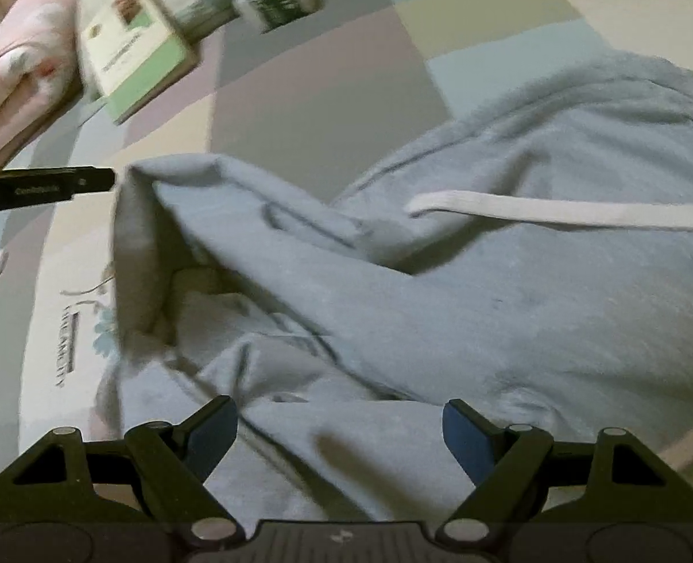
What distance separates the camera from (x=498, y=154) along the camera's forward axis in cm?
29.6

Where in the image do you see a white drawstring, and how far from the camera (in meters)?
(586, 214), 0.249 meters

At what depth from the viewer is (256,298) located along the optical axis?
0.29 m

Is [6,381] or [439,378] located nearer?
[439,378]

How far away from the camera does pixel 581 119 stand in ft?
0.89

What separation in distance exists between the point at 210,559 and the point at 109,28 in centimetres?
78.7

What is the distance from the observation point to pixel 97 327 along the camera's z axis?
0.41 meters

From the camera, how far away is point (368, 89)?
0.38 metres

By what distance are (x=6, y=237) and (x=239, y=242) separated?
2.355ft

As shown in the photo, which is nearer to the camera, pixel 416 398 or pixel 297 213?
pixel 416 398

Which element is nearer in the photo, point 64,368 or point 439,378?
point 439,378

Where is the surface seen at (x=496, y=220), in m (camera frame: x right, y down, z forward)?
(0.099, -0.041, 0.271)

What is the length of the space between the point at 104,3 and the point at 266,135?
1.644 ft

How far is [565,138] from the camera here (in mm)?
277

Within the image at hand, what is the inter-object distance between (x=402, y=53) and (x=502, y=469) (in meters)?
0.40

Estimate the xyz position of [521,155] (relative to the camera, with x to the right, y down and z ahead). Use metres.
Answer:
(0.127, -0.092, 0.285)

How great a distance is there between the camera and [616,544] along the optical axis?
4.4cm

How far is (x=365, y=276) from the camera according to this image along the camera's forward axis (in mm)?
254

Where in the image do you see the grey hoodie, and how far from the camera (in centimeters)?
(528, 284), 25.0 centimeters
